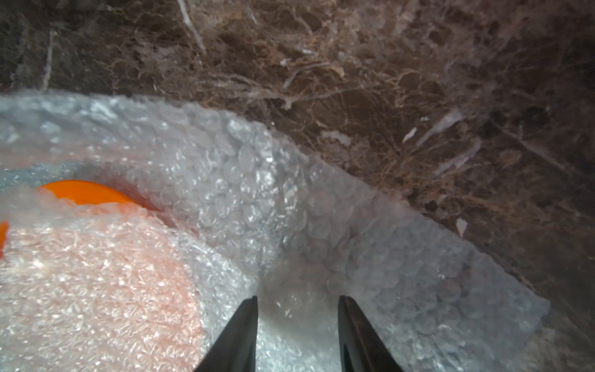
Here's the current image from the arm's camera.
In the wrist camera view, aligning the jaws with the bubble wrap at (302, 238) takes a move of 4 mm to the right and 13 mm up.
Moving straight along its axis, the tool tip reaches the level of the bubble wrap at (302, 238) after 31 mm.
